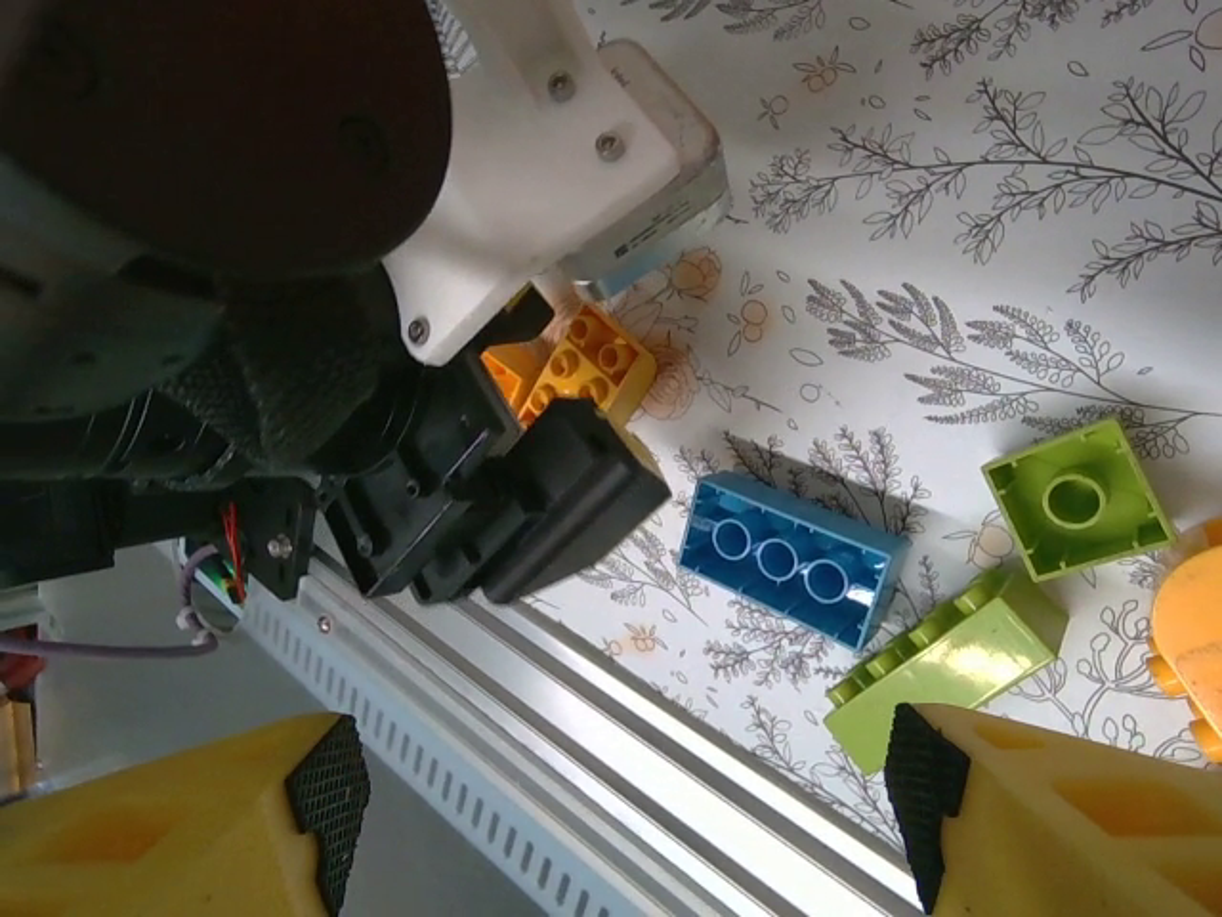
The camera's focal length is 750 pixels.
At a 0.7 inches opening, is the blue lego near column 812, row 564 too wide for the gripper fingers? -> yep
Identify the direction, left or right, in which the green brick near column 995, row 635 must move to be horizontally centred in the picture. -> left
